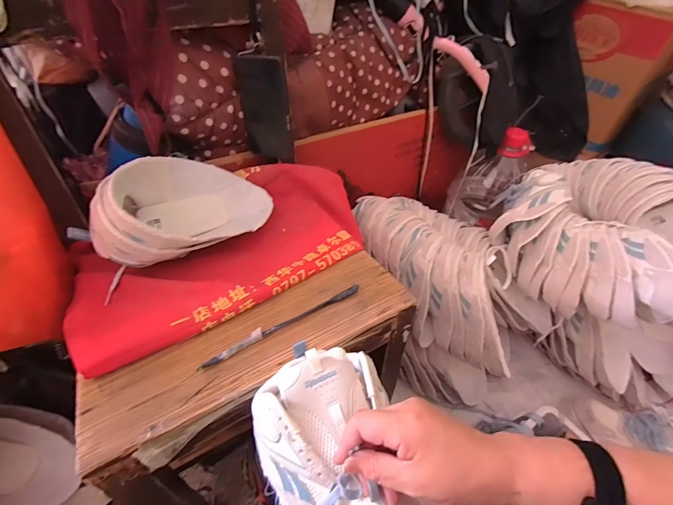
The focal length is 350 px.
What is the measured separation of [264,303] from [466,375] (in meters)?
0.56

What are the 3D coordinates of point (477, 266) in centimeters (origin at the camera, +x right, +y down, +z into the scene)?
(27.4, 2.7, 68.1)

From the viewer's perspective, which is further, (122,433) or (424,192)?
(424,192)

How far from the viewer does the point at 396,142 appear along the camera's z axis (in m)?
0.90

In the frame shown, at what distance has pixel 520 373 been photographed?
887 mm

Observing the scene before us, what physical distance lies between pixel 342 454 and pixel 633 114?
1.16m

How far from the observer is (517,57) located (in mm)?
942

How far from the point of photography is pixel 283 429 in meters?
0.34

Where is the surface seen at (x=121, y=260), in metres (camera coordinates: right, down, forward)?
(-0.289, 0.010, 0.468)

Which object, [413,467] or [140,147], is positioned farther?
[140,147]

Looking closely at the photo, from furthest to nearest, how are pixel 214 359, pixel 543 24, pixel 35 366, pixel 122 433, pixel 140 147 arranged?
pixel 543 24, pixel 35 366, pixel 140 147, pixel 214 359, pixel 122 433

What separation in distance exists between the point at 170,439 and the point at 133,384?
0.257 ft

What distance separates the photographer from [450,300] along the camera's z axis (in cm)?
68.5

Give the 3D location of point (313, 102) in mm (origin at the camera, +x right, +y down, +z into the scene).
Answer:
(-43, -282, 656)

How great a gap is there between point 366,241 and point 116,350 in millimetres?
509

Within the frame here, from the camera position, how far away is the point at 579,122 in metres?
1.00

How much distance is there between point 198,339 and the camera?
44.4 centimetres

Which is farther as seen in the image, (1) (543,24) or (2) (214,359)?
(1) (543,24)

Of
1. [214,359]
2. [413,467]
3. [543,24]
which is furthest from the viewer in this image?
[543,24]

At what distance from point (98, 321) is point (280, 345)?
23.2cm

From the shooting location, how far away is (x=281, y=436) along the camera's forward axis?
0.34m

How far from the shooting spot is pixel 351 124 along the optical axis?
0.77 metres

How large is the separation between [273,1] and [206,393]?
0.53 meters
